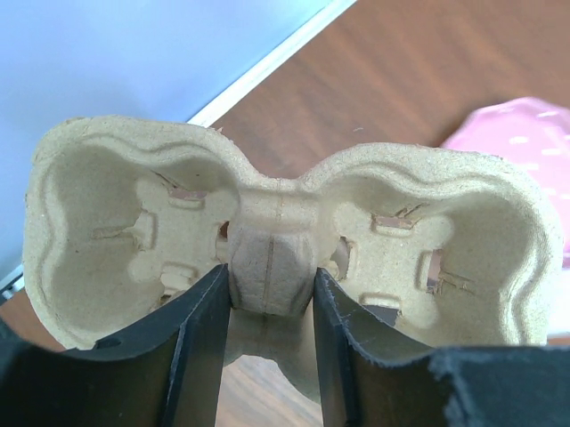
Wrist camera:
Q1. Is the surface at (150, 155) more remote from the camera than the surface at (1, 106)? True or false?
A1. False

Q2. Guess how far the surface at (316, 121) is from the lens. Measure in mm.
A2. 354 millimetres

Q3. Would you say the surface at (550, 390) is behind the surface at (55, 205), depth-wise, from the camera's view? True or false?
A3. False

